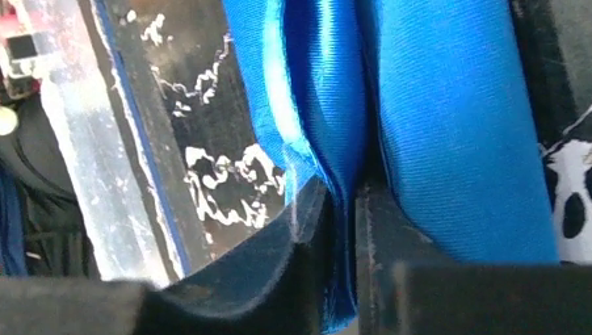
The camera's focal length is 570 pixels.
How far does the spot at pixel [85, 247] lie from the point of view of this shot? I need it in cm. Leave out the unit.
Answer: 107.1
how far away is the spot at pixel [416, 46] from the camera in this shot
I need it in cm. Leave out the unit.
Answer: 10.2
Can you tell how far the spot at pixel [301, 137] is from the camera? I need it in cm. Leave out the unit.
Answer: 12.4
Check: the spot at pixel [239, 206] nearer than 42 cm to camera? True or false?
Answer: true
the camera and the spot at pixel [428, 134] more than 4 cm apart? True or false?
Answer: true
